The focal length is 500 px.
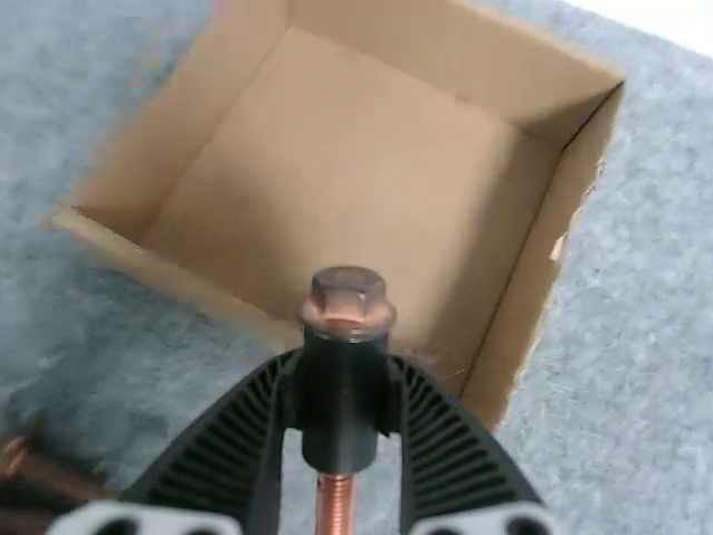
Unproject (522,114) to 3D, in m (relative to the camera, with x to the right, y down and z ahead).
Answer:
(0.078, -0.072, 0.237)

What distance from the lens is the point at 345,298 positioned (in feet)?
0.339

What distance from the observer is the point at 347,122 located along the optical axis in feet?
0.807

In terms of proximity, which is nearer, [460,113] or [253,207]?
[253,207]

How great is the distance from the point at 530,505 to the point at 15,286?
0.218 m

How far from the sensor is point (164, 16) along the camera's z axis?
0.861 ft

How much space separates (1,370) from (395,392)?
174 millimetres

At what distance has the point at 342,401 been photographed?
0.354 feet

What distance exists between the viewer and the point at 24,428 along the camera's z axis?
196mm

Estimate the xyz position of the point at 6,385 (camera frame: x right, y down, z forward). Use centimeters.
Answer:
(-13.7, 4.6, 20.0)

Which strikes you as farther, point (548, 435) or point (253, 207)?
point (253, 207)

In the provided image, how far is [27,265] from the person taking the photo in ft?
0.709

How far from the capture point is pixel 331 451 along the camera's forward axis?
0.113 meters

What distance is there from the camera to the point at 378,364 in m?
0.108

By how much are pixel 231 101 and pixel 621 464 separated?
0.235 meters

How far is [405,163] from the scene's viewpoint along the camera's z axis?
24.1 centimetres

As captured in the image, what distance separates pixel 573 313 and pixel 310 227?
0.124 m

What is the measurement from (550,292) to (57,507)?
190mm

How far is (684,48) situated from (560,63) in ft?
0.400

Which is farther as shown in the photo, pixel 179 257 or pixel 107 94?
pixel 107 94

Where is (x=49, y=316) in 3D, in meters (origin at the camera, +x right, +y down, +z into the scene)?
(-0.125, 0.020, 0.210)
